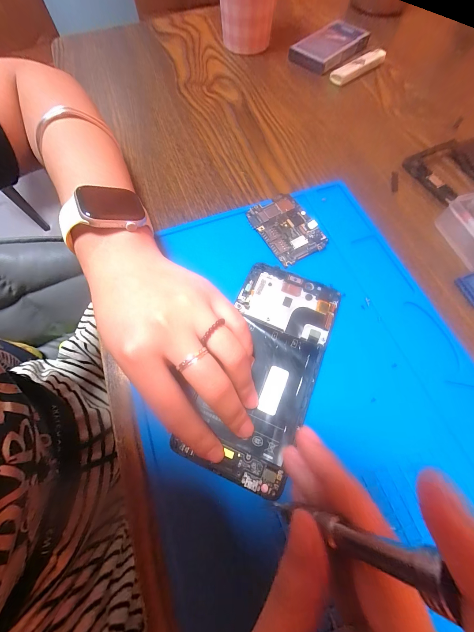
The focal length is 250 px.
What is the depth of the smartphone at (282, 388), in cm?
17.1
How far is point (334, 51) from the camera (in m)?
0.315
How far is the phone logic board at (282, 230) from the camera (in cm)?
21.6
